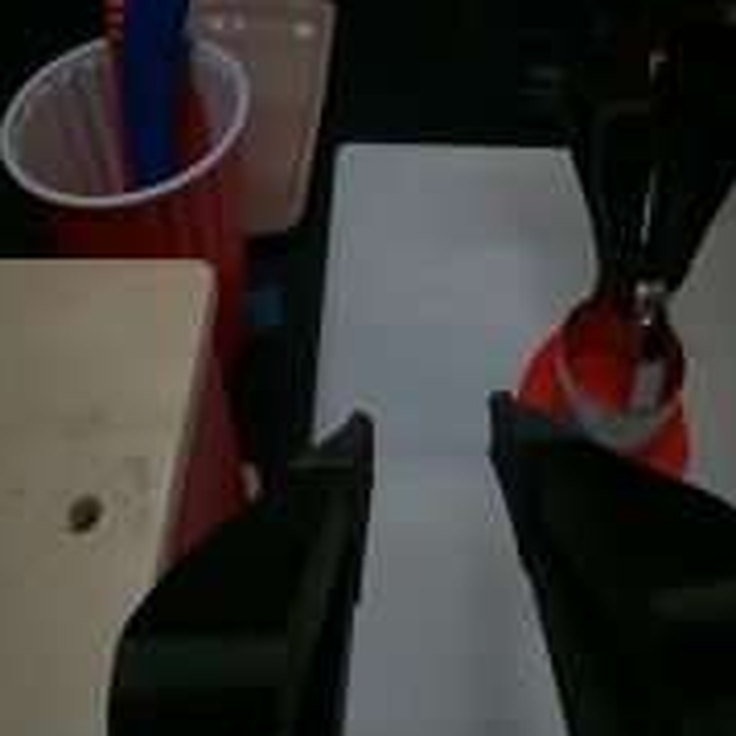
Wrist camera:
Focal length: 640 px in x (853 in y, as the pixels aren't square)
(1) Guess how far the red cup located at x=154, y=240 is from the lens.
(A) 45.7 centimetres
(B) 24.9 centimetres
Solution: B
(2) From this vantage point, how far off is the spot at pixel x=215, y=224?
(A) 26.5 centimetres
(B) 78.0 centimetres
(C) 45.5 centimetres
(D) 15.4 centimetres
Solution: A
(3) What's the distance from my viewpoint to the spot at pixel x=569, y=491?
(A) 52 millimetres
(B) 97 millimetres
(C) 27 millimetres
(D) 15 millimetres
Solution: B
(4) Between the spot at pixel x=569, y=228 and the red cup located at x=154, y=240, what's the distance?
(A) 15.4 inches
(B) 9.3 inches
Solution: B
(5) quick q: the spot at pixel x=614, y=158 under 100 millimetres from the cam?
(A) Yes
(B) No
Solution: B
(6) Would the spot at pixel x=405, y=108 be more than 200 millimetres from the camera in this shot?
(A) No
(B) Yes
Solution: B
